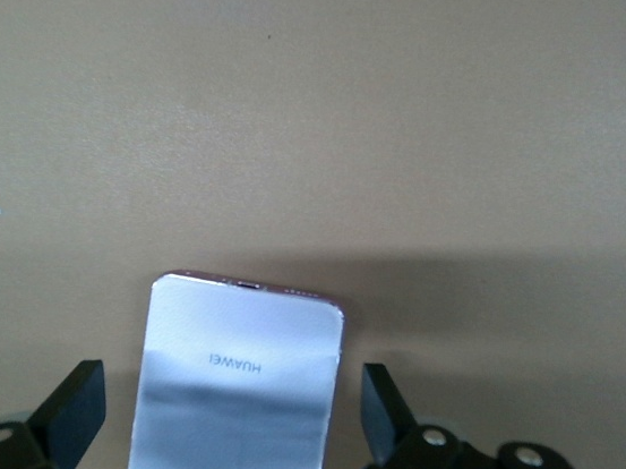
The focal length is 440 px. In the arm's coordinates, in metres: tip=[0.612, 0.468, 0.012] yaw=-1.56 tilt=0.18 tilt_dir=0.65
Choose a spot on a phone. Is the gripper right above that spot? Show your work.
Phone: pixel (237, 377)
Going straight down, the gripper lands at: (237, 374)
Error right in the picture ≈ 0.000 m
Error up in the picture ≈ -0.001 m
Picture right, in the arm's axes = (cos(yaw), sin(yaw)) = (cos(-1.56), sin(-1.56)) = (0.011, -1.000)
Picture up, in the arm's axes = (-sin(yaw), cos(yaw)) = (1.000, 0.011)
Move = error right × picture right + error up × picture up = 0.000 × (0.011, -1.000) + (-0.001) × (1.000, 0.011) = (-0.001, 0.000) m
New position = tip + move = (0.612, 0.468) + (-0.001, 0.000) = (0.611, 0.468) m
Distance to move = √((-0.001)² + 0.000²) = 0.001 m
Lined up (within 0.02 m)? 0.001 < 0.02, so yes
